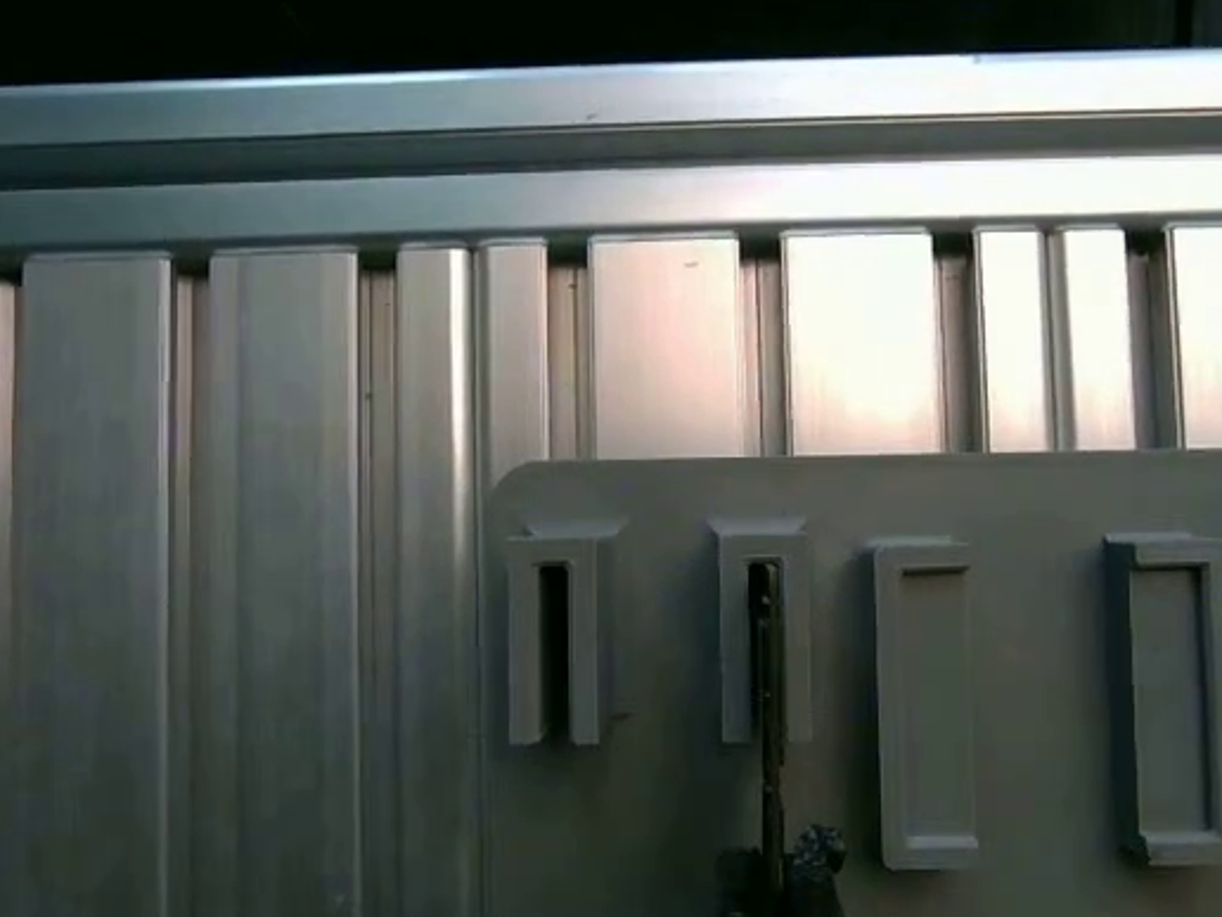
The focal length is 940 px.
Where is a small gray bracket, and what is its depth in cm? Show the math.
Location: (1175, 712)
Edge pixels: (1167, 534), (1180, 863)
Apparent size = sqrt((1180 - 1167)**2 + (863 - 534)**2) = 329 px
Physical size ~ 5.9 cm
Distance = focal length * physical size / apparent size = 940 * 5.9 / 329 = 16.9 cm
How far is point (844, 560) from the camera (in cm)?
18.1
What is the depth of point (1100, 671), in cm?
18.0
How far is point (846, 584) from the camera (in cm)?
18.1
